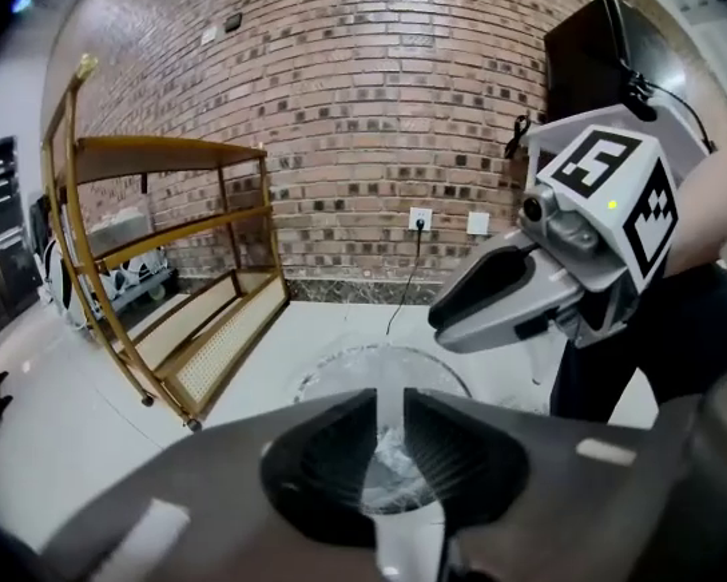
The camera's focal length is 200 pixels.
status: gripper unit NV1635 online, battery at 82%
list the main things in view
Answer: brick wall, shelf rack, grippers, wall outlet, power cord, person's arm
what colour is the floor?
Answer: The floor is white.
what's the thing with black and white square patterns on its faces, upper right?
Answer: a marker cube on a gripper
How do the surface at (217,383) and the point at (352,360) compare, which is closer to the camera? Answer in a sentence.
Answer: In the comparison between the surface at (217,383) and the point at (352,360), the closer to the camera is the point at (352,360).
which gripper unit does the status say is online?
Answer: The unit online is NV1635.
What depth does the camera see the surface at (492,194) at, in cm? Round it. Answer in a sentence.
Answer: Relative to the camera, the surface at (492,194) sits at a depth of 67 cm.
